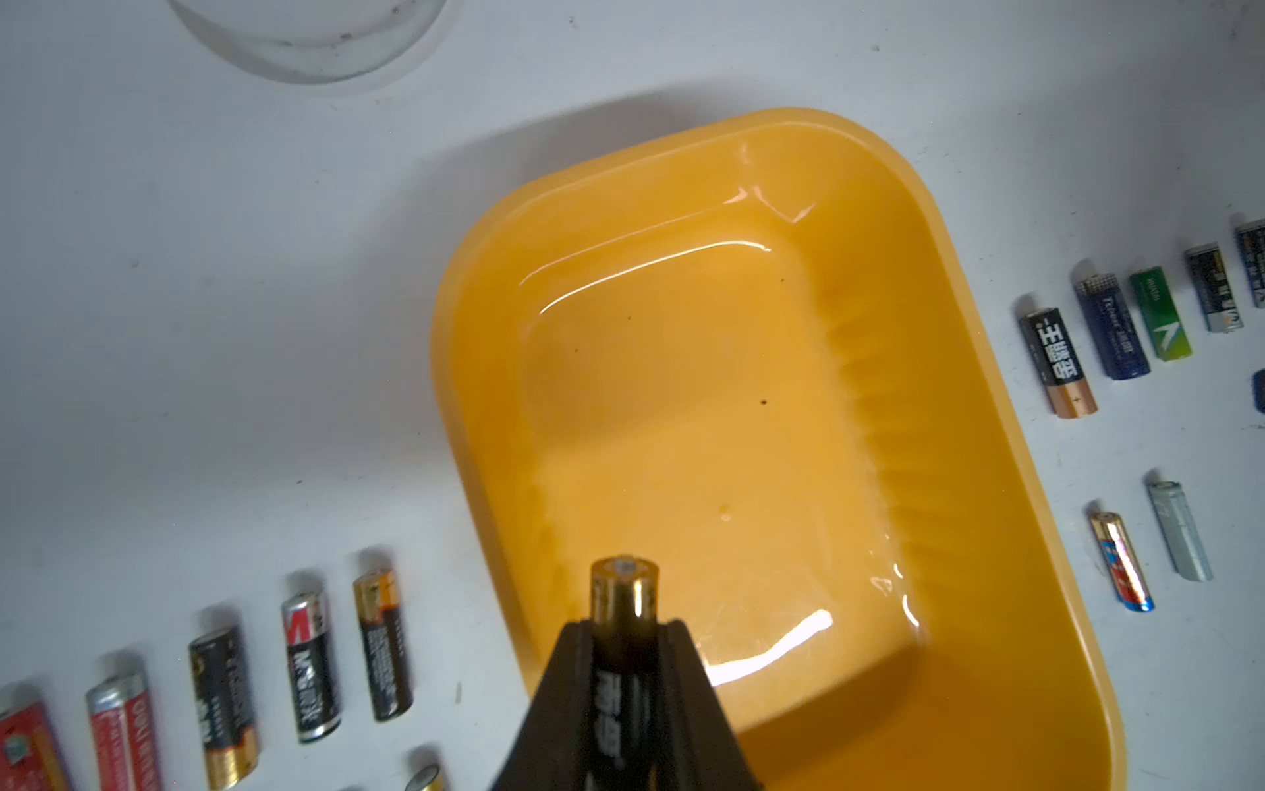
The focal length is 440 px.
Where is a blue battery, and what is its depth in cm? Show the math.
Location: (1109, 320)
Edge pixels: (1092, 276), (1130, 378)
Size in the image = √((1130 - 1092)² + (378 - 276)²) = 109 px
Real size ≈ 4.8 cm
Depth = focal length · real size / size in the image = 440 · 4.8 / 109 = 19.4 cm
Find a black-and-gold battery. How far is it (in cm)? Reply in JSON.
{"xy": [375, 588], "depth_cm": 16.7}
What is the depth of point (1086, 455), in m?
0.214
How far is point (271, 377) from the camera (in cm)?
18.0
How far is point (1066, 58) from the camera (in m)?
0.228
